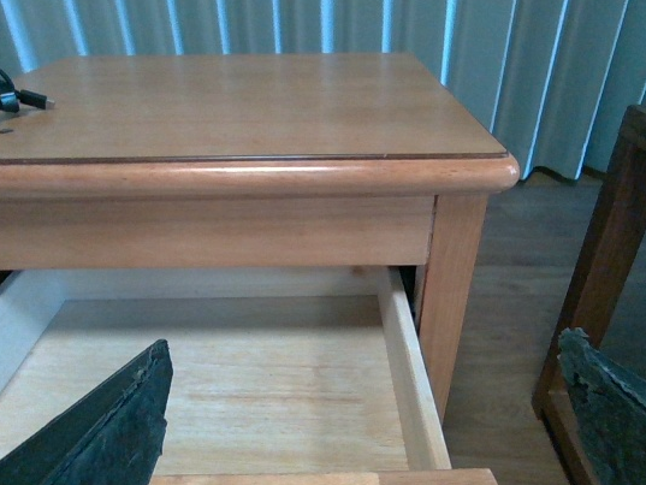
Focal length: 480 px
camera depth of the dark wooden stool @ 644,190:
0.55 metres
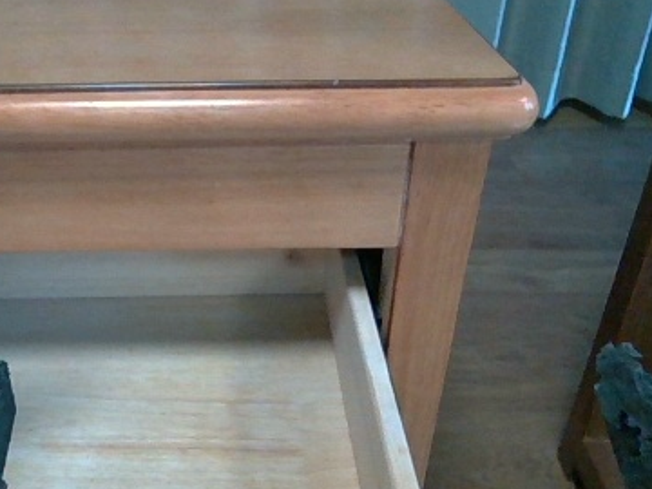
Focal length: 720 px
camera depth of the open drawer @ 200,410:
0.41 metres
